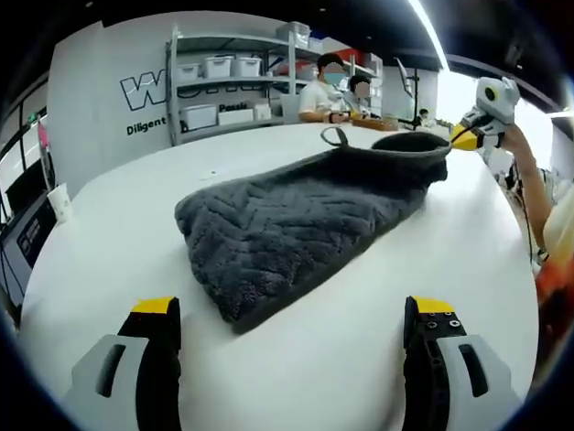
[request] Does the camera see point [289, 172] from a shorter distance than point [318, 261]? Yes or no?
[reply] no
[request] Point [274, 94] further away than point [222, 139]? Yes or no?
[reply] yes
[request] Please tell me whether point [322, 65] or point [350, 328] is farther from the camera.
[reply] In terms of distance to the camera, between point [322, 65] and point [350, 328] the larger belongs to point [322, 65].
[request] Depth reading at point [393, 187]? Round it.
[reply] Point [393, 187] lies at roughly 0.23 meters from the camera.
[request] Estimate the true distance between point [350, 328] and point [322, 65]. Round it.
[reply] Measured point to point, point [350, 328] and point [322, 65] are 1.87 meters apart.
